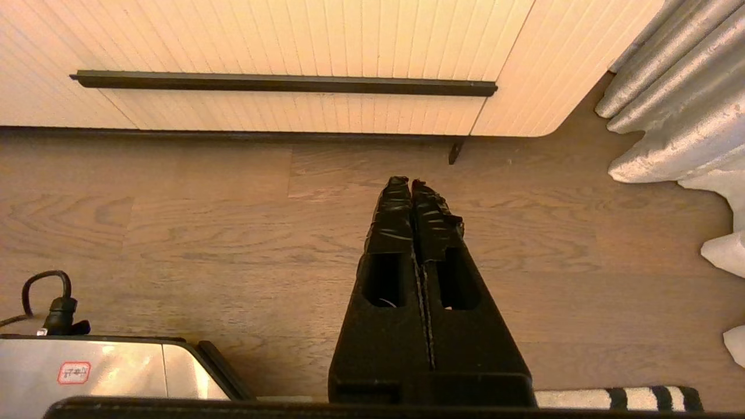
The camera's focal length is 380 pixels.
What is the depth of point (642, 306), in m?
0.68
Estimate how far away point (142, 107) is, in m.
0.61
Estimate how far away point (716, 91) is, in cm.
63.7
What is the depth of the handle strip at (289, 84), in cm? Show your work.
Actual span: about 59.7 cm
Endpoints: (71, 78), (496, 90)
Apparent span = sqrt((496 - 71)^2 + (90 - 78)^2) = 425 px
Distance = focal length * actual span / apparent span = 380 * 59.7 / 425 = 53.4 cm
